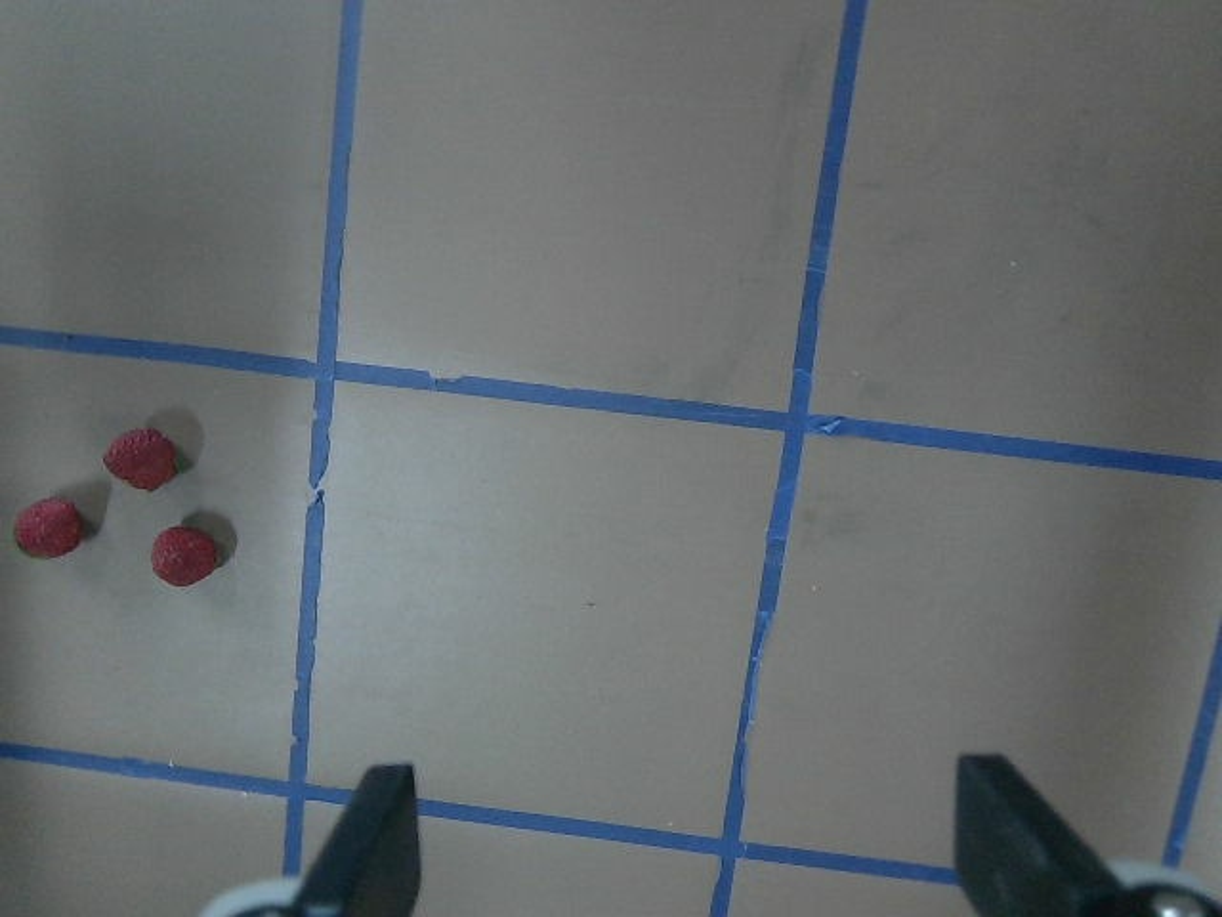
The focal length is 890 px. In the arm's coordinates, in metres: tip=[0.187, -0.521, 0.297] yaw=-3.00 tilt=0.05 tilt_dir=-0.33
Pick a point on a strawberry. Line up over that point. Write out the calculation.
Strawberry: at (48, 530)
Where the gripper would land: (671, 525)
Error right in the picture ≈ -0.319 m
Error up in the picture ≈ 0.008 m
Picture right, in the arm's axes = (cos(yaw), sin(yaw)) = (cos(-3.00), sin(-3.00)) = (-0.990, -0.141)
Picture up, in the arm's axes = (-sin(yaw), cos(yaw)) = (0.141, -0.990)
Move = error right × picture right + error up × picture up = -0.319 × (-0.990, -0.141) + 0.008 × (0.141, -0.990) = (0.317, 0.037) m
Goal = tip + move = (0.187, -0.521) + (0.317, 0.037) = (0.504, -0.484) m
Distance to move = √(0.317² + 0.037²) = 0.319 m
Lined up to begin with (within 0.02 m)? 0.319 ≥ 0.02, so no
